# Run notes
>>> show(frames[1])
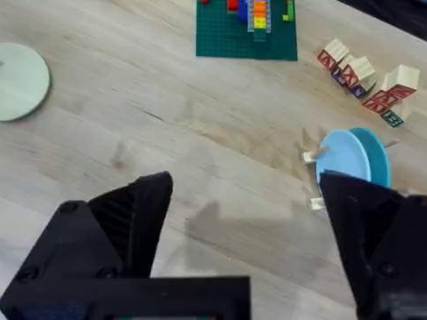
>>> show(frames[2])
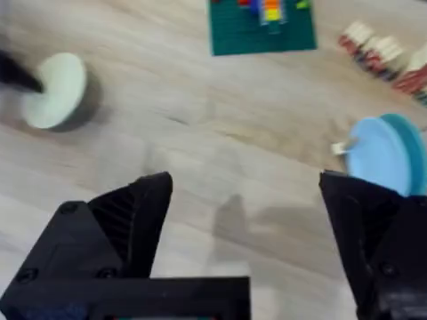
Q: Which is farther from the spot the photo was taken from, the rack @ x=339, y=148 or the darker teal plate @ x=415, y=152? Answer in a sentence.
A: The farther one is the rack.
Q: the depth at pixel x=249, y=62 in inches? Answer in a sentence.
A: The depth is 19.0 inches.
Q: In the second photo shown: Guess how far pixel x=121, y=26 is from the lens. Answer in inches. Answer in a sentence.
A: It's 20.1 inches away.
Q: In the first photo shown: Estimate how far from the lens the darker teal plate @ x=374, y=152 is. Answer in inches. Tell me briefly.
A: Depth: 14.5 inches.
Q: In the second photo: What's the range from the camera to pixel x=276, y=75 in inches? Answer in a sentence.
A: I'd estimate 18.7 inches.
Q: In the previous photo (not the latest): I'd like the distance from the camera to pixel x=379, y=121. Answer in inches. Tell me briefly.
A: Somewhere near 19.3 inches.
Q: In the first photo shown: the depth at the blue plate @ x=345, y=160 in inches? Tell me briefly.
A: 15.5 inches.
